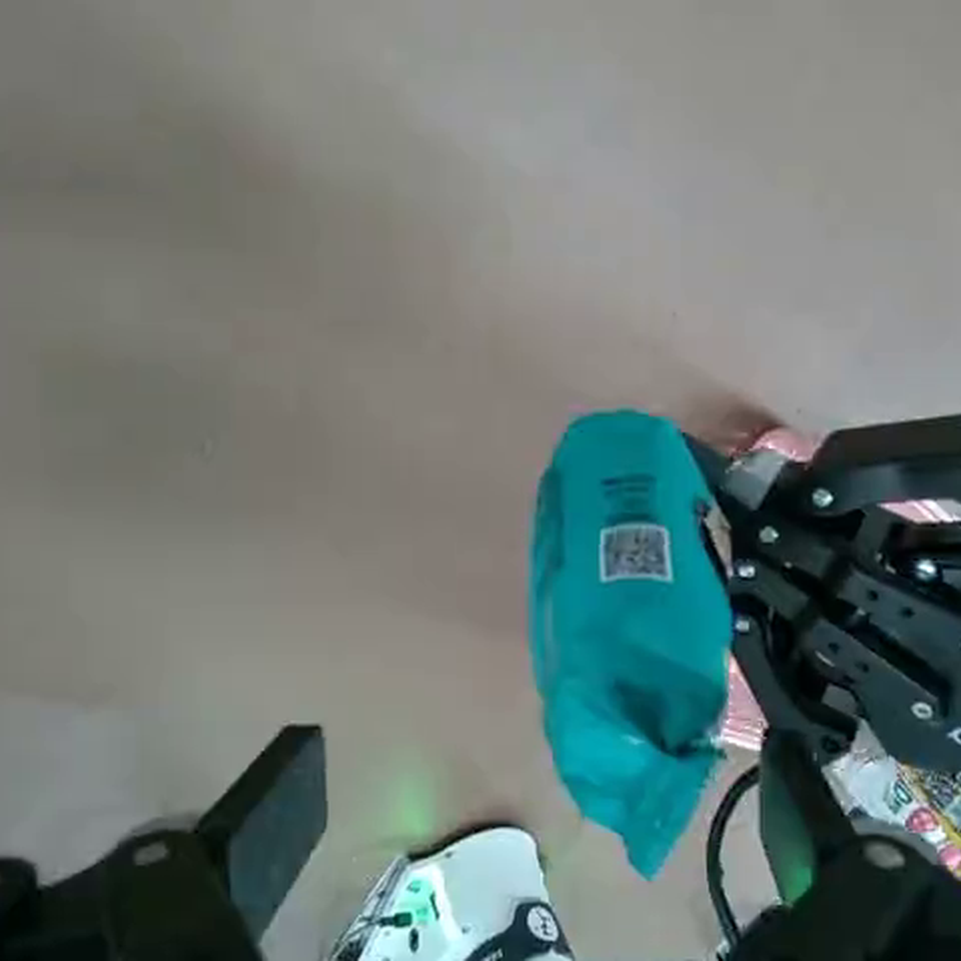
(1) Is the teal snack within a radius of 6.3 cm around the gripper fingertips?
Solution: yes
